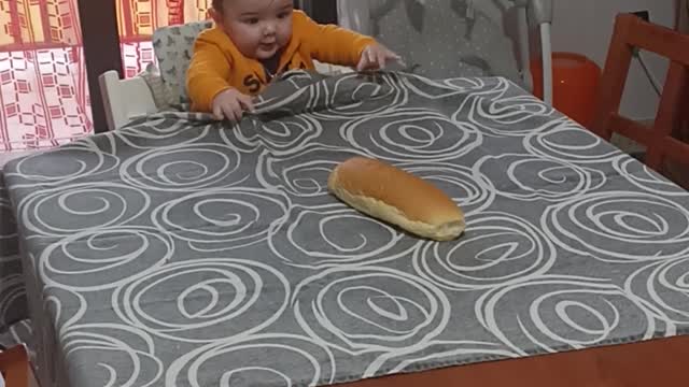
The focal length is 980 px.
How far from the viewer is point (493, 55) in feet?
6.45

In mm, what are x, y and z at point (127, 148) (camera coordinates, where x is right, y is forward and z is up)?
(-329, 1481, 68)

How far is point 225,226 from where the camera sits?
1.24 m

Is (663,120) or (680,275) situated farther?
(663,120)

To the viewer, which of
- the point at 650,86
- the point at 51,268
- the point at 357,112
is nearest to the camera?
the point at 51,268

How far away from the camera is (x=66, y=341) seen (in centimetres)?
99

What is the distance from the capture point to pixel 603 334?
994 mm

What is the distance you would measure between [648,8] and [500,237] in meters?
1.86

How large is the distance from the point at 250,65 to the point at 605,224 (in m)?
0.76

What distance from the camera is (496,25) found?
6.54ft

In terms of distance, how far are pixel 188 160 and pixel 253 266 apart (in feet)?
1.19

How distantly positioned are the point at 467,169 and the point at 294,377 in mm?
576

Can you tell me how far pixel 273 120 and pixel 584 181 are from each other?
0.51 metres

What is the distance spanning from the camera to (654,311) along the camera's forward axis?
103cm

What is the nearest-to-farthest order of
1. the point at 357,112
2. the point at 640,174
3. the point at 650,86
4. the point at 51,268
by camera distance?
the point at 51,268 < the point at 640,174 < the point at 357,112 < the point at 650,86

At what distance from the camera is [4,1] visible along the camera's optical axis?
2475 mm

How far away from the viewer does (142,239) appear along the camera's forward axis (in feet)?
3.95

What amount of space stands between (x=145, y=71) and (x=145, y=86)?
0.07 metres

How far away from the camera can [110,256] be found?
3.81ft

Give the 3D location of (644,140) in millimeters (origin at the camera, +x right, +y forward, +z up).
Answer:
(592, 1927, 105)

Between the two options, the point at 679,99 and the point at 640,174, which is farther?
the point at 679,99

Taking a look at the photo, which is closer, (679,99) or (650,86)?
(679,99)

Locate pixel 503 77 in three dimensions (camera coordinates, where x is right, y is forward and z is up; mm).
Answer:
(300, 1844, 219)
